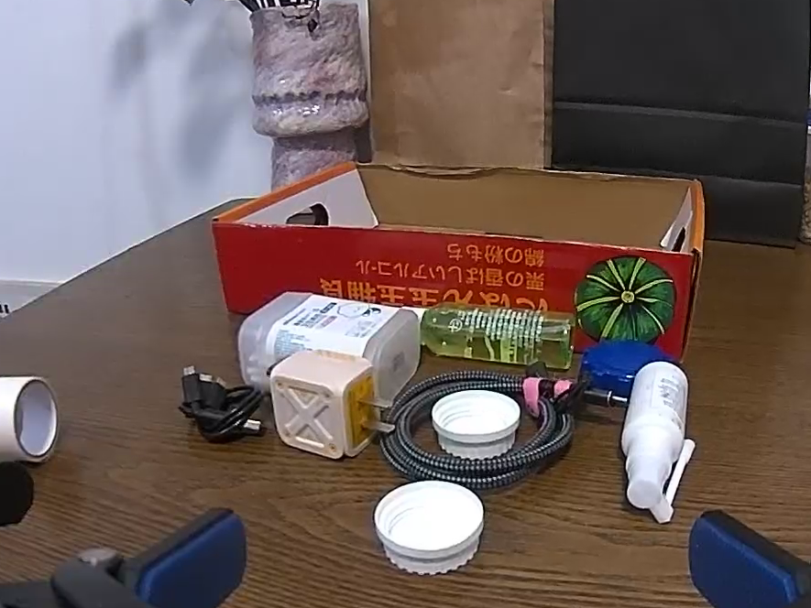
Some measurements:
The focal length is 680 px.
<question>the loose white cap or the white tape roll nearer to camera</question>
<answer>loose white cap</answer>
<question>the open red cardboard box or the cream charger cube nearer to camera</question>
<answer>cream charger cube</answer>
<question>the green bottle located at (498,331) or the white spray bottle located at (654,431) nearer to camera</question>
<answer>white spray bottle</answer>
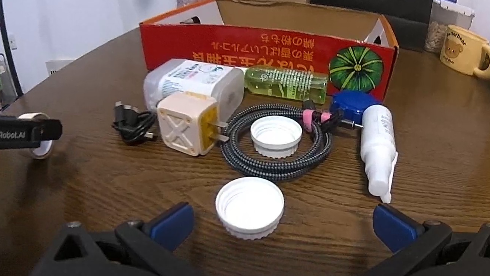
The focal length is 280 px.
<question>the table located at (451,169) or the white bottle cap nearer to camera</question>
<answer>white bottle cap</answer>
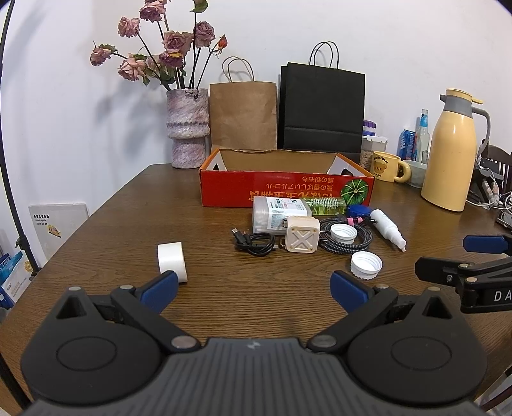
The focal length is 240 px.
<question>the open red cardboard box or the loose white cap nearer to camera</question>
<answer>loose white cap</answer>
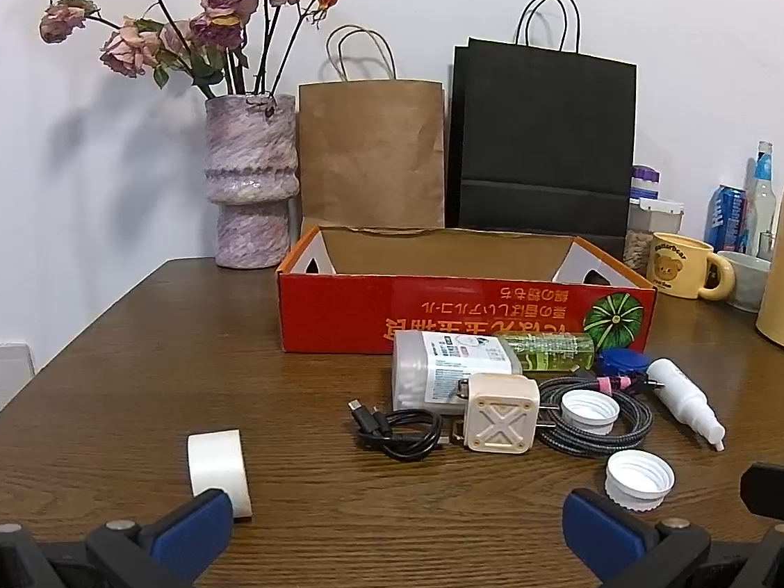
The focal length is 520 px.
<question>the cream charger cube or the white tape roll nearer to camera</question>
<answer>white tape roll</answer>
